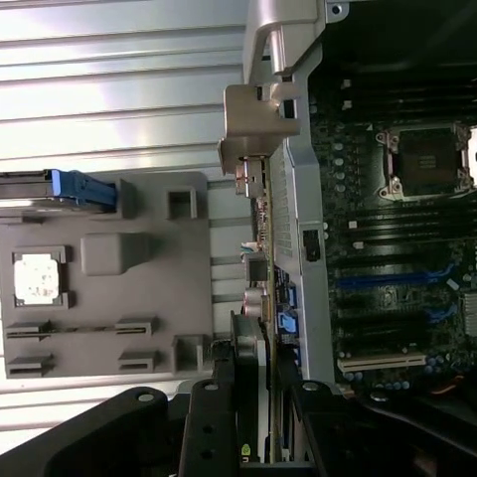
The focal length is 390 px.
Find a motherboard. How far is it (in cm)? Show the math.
Location: (438, 247)
Edges: (430, 73), (436, 382)
Size in the image = √((436 - 430)² + (382 - 73)²) = 309 px
Actual size ≈ 31.0 cm
Depth = focal length · actual size / size in the image = 390 · 31.0 / 309 = 39.1 cm
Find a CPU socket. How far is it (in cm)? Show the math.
Location: (425, 154)
Edges: (385, 164), (467, 159)
Size in the image = √((467 - 385)² + (164 - 159)²) = 82 px
Actual size ≈ 8.3 cm
Depth = focal length · actual size / size in the image = 390 · 8.3 / 82 = 39.5 cm
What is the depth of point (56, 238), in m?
0.397
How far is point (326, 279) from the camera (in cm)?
24.3
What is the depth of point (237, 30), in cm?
39.9
